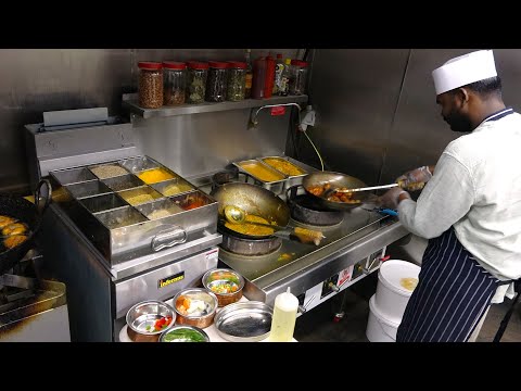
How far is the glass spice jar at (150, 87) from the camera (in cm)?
200.4
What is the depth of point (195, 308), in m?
1.576
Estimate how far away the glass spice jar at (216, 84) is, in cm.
227.5
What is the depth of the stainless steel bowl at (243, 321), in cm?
157.3
